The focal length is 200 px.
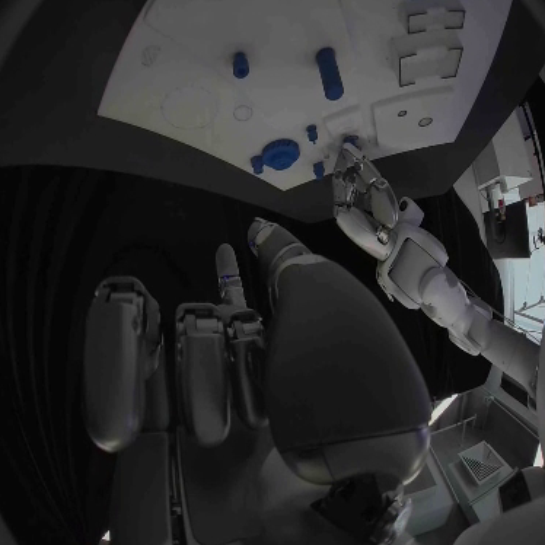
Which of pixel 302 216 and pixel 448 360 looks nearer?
pixel 302 216

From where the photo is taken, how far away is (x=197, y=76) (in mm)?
144

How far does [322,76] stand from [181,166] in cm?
24.9

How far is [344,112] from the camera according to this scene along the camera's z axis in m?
0.215

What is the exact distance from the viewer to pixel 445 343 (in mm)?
961

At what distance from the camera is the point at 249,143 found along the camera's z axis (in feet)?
0.874

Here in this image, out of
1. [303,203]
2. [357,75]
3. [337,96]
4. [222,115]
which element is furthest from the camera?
[303,203]

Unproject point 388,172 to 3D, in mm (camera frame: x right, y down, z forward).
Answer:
(281, -199, 408)

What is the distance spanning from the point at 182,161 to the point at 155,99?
12.5 centimetres

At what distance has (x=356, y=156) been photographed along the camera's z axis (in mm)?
244

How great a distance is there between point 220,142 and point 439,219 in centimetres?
150.1

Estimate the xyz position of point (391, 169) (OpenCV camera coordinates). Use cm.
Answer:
(27.9, -19.8, 39.1)

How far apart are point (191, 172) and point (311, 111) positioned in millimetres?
217

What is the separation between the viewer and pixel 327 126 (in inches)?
9.32

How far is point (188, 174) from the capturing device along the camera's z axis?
0.317m

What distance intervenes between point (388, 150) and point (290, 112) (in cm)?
21.4

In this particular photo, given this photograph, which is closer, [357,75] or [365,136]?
[357,75]

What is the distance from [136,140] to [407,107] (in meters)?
0.354

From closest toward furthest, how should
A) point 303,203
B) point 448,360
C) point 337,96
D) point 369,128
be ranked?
point 337,96, point 369,128, point 303,203, point 448,360

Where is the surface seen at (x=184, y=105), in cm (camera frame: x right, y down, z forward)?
(-9.6, -14.6, 17.3)

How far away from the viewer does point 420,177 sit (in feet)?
1.382

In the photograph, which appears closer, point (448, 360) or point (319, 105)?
point (319, 105)

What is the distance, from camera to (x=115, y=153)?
0.670 ft
